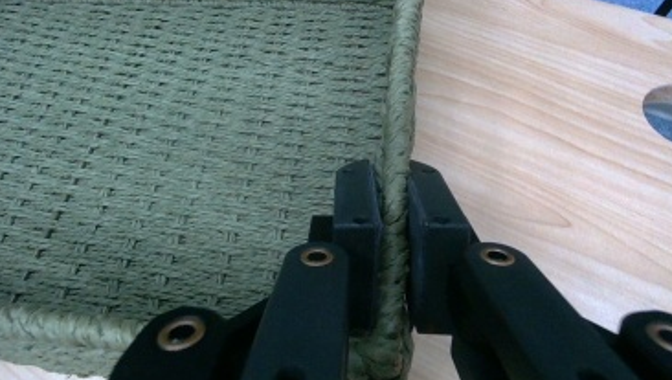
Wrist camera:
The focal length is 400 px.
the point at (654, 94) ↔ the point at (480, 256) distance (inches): 10
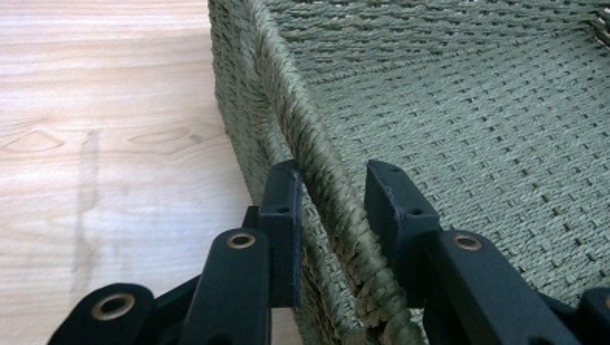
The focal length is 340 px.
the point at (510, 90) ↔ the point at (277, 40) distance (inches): 10
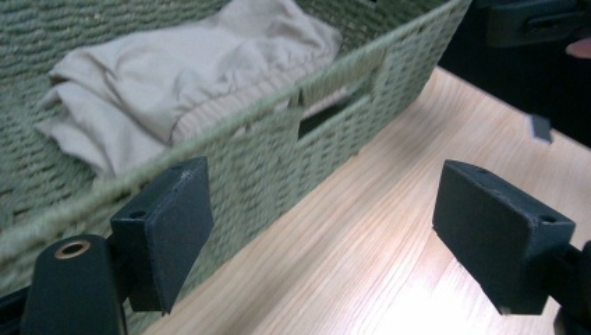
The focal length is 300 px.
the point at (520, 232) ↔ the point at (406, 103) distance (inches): 11
